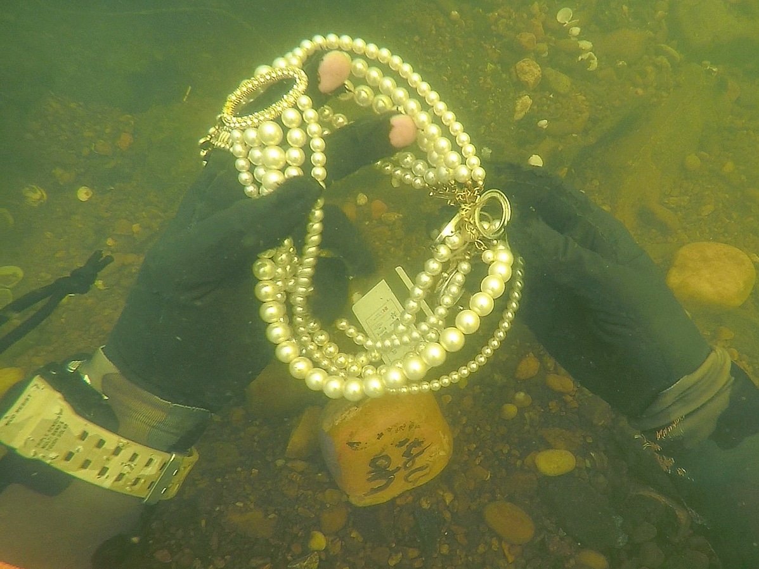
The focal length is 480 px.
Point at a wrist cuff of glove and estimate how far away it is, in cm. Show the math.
Pixel: (144, 409)
Edge pixels: (80, 366), (193, 441)
Span in pixels = sqrt((193 - 80)**2 + (441 - 366)**2) = 136 px
Actual span ~ 8.0 cm
Distance from the camera = focal length * actual span / span in pixels = 480 * 8.0 / 136 = 28.2 cm
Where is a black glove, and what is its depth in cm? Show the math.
Pixel: (216, 279)
Edge pixels: (137, 381), (385, 115)
Span in pixels = sqrt((385 - 137)**2 + (381 - 115)**2) = 364 px
Actual span ~ 20.9 cm
Distance from the camera = focal length * actual span / span in pixels = 480 * 20.9 / 364 = 27.6 cm
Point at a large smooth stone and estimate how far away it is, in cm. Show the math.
Pixel: (385, 445)
Edge pixels: (324, 455), (450, 433)
Span in pixels = sqrt((450 - 324)**2 + (455 - 433)**2) = 128 px
Actual span ~ 8.3 cm
Distance from the camera = focal length * actual span / span in pixels = 480 * 8.3 / 128 = 31.1 cm
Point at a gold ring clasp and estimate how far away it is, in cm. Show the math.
Pixel: (488, 218)
Edge pixels: (487, 238), (495, 189)
Span in pixels = sqrt((495 - 487)**2 + (238 - 189)**2) = 50 px
Actual span ~ 2.8 cm
Distance from the camera = focal length * actual span / span in pixels = 480 * 2.8 / 50 = 26.9 cm
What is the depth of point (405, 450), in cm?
31.3
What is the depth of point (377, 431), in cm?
30.9
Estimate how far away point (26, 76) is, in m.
0.426
